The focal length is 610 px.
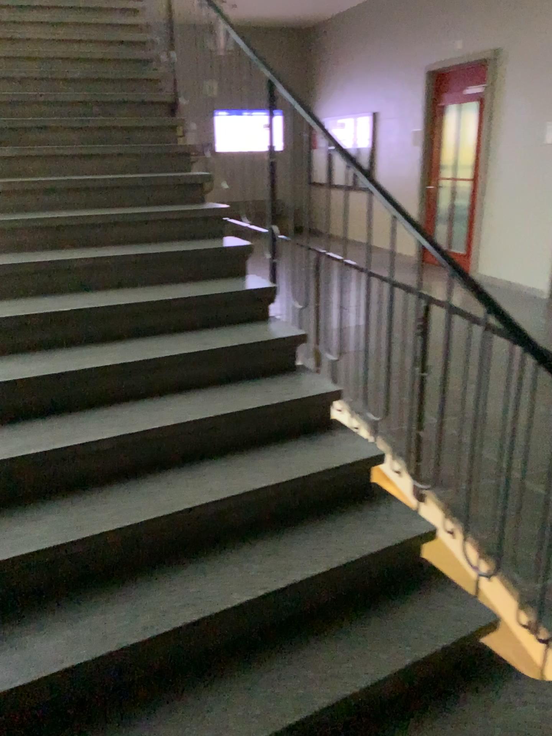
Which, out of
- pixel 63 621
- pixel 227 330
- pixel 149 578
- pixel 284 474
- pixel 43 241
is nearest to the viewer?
pixel 63 621

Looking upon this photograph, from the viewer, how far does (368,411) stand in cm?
379

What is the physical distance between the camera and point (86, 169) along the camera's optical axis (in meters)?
3.44

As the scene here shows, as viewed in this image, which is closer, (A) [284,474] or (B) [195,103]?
(A) [284,474]

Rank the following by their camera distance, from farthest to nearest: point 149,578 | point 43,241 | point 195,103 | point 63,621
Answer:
point 195,103 → point 43,241 → point 149,578 → point 63,621

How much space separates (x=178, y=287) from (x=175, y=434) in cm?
88

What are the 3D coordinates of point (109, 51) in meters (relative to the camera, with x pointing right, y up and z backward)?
(-1.22, 2.28, -4.49)

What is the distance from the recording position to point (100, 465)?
211 centimetres

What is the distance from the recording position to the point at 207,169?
3488mm

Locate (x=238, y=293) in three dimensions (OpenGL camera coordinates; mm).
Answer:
(-169, 312, -2836)

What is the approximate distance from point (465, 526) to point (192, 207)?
7.05ft

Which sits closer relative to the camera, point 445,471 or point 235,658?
point 235,658

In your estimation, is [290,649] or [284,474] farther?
[284,474]

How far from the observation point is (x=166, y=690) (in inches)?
64.5

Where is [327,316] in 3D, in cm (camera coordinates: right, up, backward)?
(33, 27, -373)

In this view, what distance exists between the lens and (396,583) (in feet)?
6.70

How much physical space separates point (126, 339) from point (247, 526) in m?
1.01

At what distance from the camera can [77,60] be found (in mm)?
4340

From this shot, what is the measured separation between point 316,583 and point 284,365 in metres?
1.06

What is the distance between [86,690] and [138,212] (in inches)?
91.4

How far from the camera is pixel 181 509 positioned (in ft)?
6.40

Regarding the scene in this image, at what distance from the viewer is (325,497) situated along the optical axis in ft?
7.32

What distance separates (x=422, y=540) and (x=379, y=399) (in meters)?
1.56
